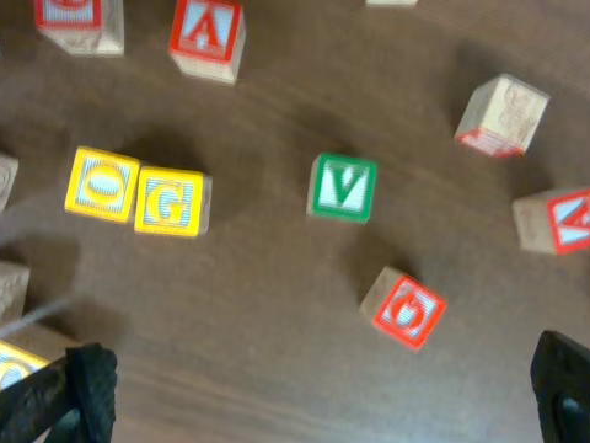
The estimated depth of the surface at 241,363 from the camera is 9.3 in.
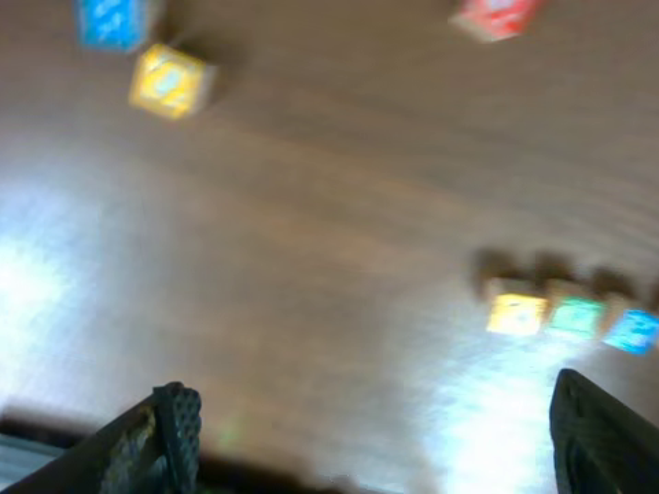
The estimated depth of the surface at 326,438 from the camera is 15.8 in.
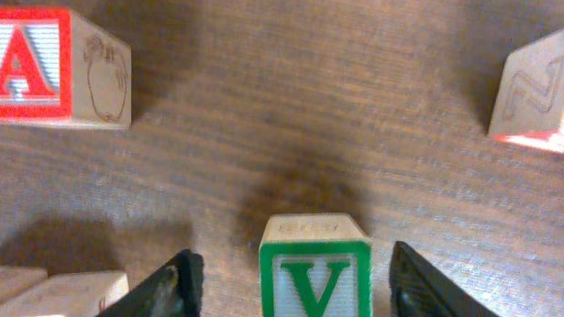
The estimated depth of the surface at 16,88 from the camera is 3.2 in.
